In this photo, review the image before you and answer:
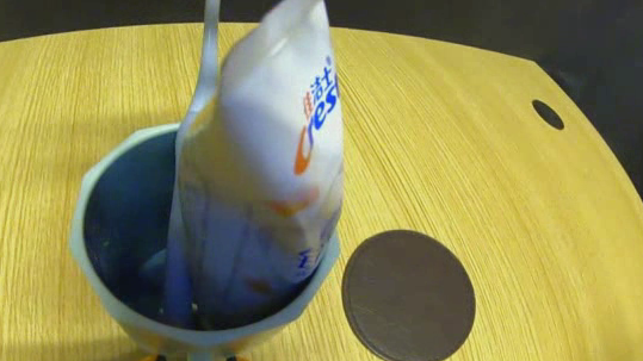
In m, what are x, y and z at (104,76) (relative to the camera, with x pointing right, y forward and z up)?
(-0.178, 0.276, 0.106)

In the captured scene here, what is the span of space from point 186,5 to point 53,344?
1.207ft

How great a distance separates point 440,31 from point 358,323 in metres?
0.46

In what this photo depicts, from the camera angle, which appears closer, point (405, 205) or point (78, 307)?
point (78, 307)

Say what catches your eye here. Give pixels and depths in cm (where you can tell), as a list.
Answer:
- white toothbrush (210, 45)
- white toothpaste tube (266, 155)
- pale blue cup (147, 237)
- dark round coaster (408, 297): 22.9 cm

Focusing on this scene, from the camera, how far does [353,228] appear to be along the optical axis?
0.25 metres

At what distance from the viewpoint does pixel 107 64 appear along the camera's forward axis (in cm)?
28.7

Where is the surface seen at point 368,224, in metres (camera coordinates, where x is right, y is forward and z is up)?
(0.032, 0.256, -0.033)

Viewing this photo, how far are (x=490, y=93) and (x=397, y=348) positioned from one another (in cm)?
36.8

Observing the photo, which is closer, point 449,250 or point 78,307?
point 78,307

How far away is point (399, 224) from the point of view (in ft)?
0.86

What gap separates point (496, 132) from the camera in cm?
38.1

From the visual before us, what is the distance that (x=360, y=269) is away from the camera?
0.766 ft

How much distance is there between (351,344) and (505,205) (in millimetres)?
200

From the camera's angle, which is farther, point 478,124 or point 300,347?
point 478,124

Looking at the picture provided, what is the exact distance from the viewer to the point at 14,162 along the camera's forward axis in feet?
0.65

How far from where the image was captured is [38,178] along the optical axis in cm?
19.7

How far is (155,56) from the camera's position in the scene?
0.31 meters
